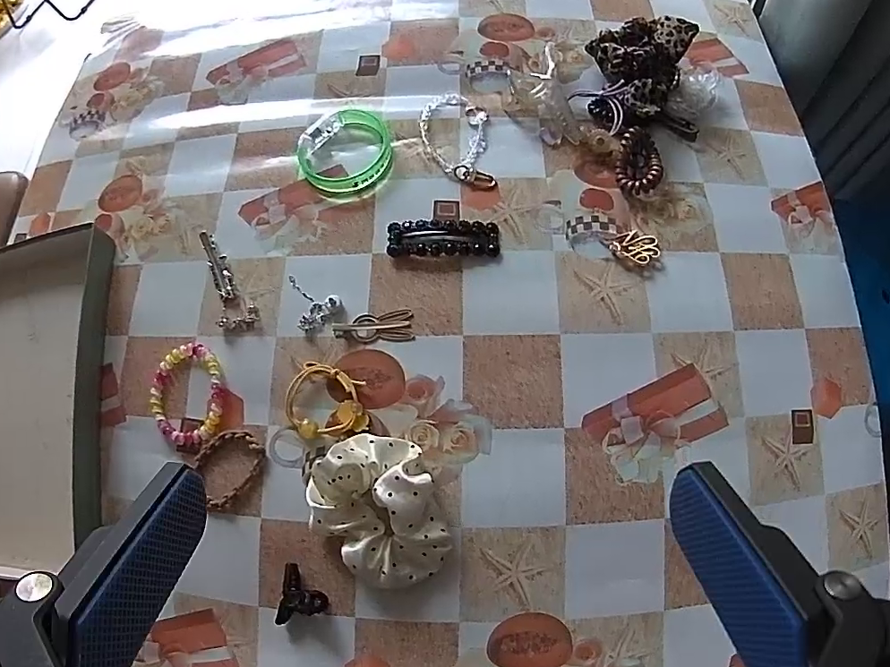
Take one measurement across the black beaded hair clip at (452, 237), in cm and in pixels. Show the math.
Physical size ≈ 8.1 cm
Edge pixels: (388, 238), (499, 237)
Size in pixels = √((499 - 388)² + (238 - 237)²) = 111 px
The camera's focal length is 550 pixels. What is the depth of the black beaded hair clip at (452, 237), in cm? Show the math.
Depth = focal length · physical size / size in pixels = 550 · 8.1 / 111 = 40.1 cm
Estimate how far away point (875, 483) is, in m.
0.30
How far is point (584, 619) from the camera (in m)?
0.30
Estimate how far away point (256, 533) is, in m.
0.33
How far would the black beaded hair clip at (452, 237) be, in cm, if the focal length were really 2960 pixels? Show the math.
Depth = focal length · physical size / size in pixels = 2960 · 8.1 / 111 = 216.0 cm
